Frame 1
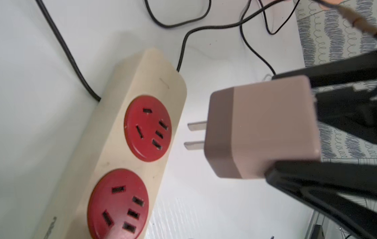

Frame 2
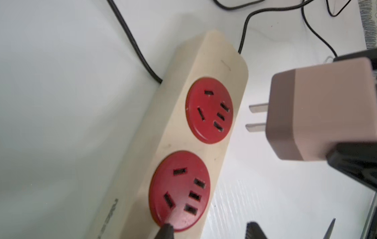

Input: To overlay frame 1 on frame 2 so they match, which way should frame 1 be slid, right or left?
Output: Right.
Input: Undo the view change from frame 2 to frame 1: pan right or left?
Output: Left.
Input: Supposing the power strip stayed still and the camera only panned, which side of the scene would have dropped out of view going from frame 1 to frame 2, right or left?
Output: Right.
